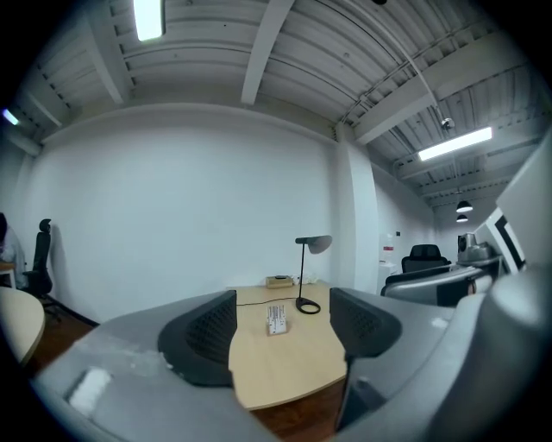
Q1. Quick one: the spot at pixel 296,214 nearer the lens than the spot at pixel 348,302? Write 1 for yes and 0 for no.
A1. 0

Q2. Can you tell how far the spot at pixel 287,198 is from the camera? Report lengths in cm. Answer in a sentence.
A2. Measured from the camera, the spot at pixel 287,198 is 133 cm away.

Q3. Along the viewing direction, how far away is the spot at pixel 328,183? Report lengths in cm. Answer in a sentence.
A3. In this image, the depth of the spot at pixel 328,183 is roughly 154 cm.

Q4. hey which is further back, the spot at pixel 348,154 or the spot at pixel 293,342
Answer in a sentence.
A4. As for the spot at pixel 348,154 and the spot at pixel 293,342, the farther away is the spot at pixel 348,154.

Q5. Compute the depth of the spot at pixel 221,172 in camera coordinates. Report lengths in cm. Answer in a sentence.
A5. The distance between the camera and the spot at pixel 221,172 comes out to 113 cm.

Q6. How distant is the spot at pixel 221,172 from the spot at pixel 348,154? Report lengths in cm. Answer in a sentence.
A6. Taking depth into account, the spot at pixel 348,154 and the spot at pixel 221,172 are 150 cm apart.

